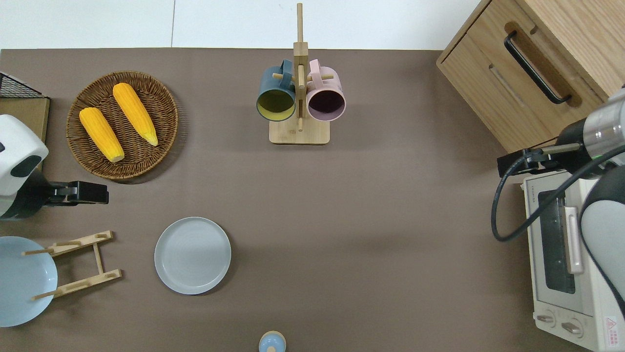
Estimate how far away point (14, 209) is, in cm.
40.9
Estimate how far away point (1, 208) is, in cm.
38.3
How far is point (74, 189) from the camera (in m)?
0.463
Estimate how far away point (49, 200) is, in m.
0.467
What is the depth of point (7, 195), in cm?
38.0
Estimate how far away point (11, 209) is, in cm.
40.6
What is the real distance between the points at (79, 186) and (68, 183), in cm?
4.4
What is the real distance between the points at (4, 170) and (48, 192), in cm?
8.9
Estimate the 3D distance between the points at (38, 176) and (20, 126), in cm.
8.1
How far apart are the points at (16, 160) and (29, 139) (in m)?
0.026
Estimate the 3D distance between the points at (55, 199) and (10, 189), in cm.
8.6
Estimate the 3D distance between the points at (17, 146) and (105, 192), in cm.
15.1
